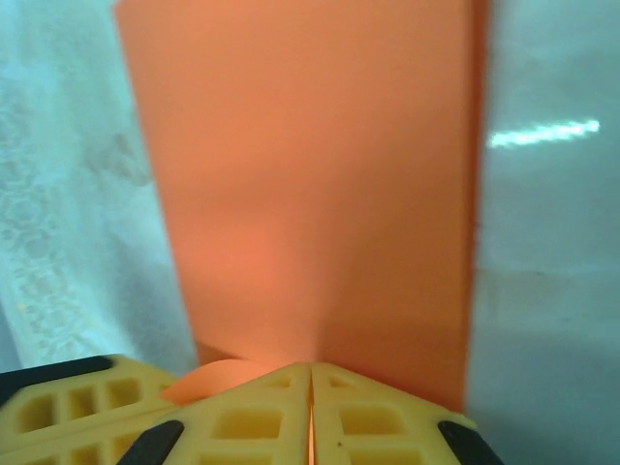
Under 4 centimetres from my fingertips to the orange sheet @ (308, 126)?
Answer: No.
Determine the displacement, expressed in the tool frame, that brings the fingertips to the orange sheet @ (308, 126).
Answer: 0.1 centimetres left, then 5.9 centimetres up, then 1.0 centimetres forward.
